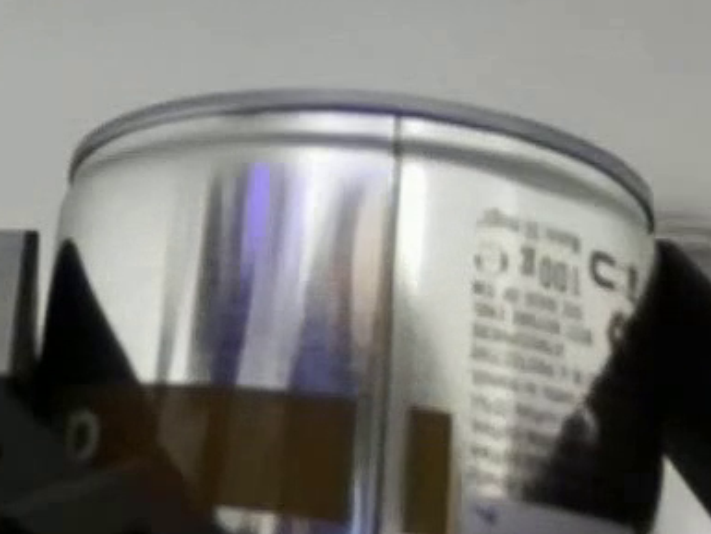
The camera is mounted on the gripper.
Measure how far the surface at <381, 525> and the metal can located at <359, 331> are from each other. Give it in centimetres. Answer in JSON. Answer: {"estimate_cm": 2}
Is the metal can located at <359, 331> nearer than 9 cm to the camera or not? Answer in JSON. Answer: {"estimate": false}
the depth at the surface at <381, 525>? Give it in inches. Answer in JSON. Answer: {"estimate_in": 5}
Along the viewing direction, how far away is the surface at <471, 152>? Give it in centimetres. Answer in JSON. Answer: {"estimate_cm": 14}
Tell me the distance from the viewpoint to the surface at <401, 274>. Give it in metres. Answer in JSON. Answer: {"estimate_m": 0.14}
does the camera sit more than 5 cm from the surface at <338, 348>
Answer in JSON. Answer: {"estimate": true}
